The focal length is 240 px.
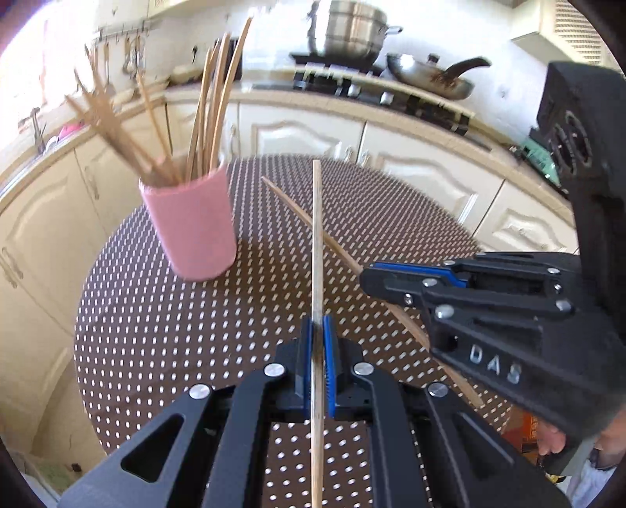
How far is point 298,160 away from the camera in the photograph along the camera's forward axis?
42.7 cm

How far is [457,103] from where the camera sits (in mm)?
555

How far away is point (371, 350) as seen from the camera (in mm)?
198

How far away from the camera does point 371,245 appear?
0.948ft

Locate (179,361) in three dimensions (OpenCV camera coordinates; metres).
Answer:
(-0.114, 0.084, 0.167)

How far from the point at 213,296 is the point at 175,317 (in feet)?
0.143

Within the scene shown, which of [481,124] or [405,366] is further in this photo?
[481,124]

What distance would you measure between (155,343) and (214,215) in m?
0.128

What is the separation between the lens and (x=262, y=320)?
0.206m

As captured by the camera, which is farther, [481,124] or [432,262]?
[481,124]

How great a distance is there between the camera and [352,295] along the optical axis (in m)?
0.236

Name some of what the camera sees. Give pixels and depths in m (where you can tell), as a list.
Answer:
- dotted brown round table (156, 332): 0.179 m
- pale chopstick (317, 242): 0.145 m
- wok (434, 76): 0.467 m
- sink (39, 136)
- pink cup (191, 230): 0.182 m
- steel pot (352, 31)

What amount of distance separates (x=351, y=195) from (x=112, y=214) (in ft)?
2.925

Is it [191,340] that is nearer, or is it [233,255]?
[191,340]

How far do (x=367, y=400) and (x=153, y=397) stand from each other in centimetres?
17.9

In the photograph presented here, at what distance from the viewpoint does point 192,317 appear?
19.7 centimetres

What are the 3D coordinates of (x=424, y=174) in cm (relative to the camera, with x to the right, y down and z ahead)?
(29.4, -23.2, 56.9)

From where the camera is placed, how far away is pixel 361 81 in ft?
1.851
